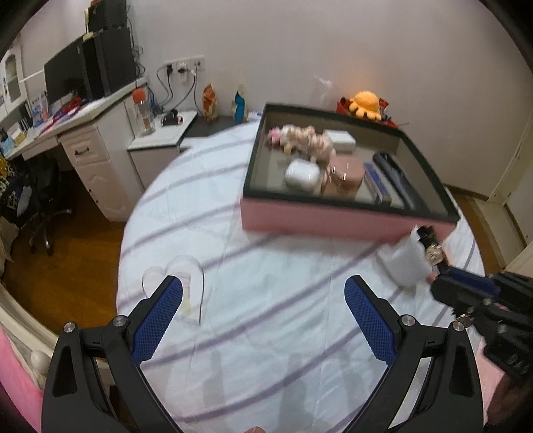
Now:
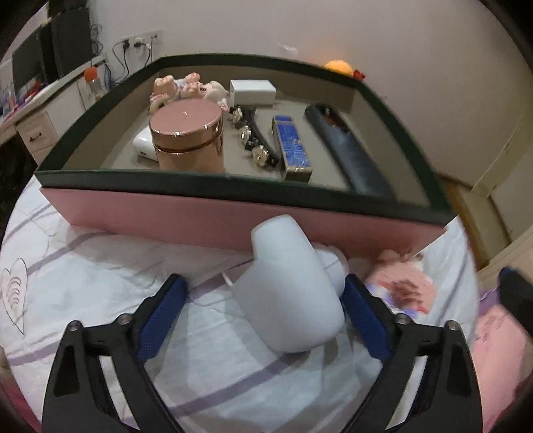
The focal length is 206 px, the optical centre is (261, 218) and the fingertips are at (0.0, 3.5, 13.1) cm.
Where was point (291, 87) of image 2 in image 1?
[360, 136]
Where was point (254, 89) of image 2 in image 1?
[344, 141]
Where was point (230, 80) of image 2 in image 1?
[324, 129]
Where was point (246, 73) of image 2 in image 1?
[333, 126]
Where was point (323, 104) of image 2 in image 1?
[383, 152]
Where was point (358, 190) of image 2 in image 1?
[411, 207]
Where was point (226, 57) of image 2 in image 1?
[316, 112]
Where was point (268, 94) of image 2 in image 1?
[351, 145]
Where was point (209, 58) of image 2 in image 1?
[306, 110]
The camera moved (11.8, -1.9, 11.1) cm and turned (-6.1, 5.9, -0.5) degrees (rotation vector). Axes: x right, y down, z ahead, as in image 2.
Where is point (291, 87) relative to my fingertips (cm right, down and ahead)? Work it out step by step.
Same point in image 1: (360, 136)
Lens distortion: too large to triangulate
Estimated depth: about 23.5 cm
Right of the camera: about 4.0 cm
Down from the camera: about -17.8 cm
Offset = (right, down, depth) - fingertips = (4.0, -17.8, 23.5) - (0.0, 3.5, 13.1) = (4.0, -21.3, 10.4) cm
Between the fingers? no
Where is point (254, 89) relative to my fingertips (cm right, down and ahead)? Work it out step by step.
Same point in image 1: (344, 141)
Lens distortion: too large to triangulate
Estimated depth: about 20.1 cm
Right of the camera: about -0.8 cm
Down from the camera: about -14.8 cm
Offset = (right, down, depth) - fingertips = (-0.8, -14.8, 20.1) - (0.0, 3.5, 13.1) = (-0.8, -18.3, 7.0) cm
Between the fingers? no
